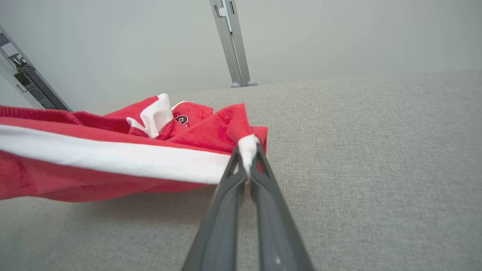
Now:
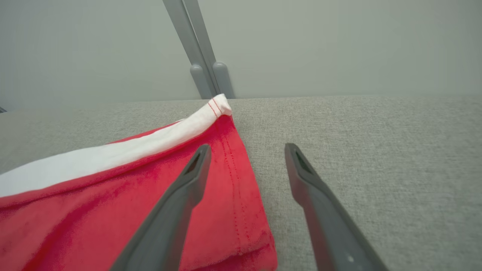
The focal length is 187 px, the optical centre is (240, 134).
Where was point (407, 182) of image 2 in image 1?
[367, 89]
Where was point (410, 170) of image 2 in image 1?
[369, 86]
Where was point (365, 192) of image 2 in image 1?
[346, 93]
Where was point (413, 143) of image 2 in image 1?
[373, 80]
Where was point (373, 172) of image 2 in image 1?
[351, 88]
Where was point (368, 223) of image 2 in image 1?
[346, 100]
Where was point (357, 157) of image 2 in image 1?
[343, 85]
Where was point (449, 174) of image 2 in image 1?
[389, 86]
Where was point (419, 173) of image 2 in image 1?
[374, 87]
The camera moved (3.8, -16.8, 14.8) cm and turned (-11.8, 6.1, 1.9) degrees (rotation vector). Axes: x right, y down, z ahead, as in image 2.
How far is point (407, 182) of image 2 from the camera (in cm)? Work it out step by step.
Same point in image 1: (367, 89)
Lens distortion: small
With the camera's turn undone = (367, 89) rotated by (11.8, -6.1, -1.9) degrees = (346, 46)
Parallax in y = 46 - 182 = -136 px
Pixels from centre = 46 - 134 = -88 px
Depth = (focal length * move down - pixels from centre * move ahead) / parallax = (187 * (-16.8) - (-88) * 14.8) / (-136) = (-3141.6 - (-1302.4)) / (-136) = -1839.2 / (-136) = 13.5 cm
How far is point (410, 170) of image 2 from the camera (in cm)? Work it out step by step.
Same point in image 1: (369, 86)
Lens distortion: small
With the camera's turn undone = (369, 86) rotated by (11.8, -6.1, -1.9) degrees = (348, 43)
Parallax in y = 43 - 170 = -127 px
Pixels from centre = 43 - 134 = -91 px
Depth = (focal length * move down - pixels from centre * move ahead) / parallax = (187 * (-16.8) - (-91) * 14.8) / (-127) = (-3141.6 - (-1346.8)) / (-127) = -1794.8 / (-127) = 14.1 cm
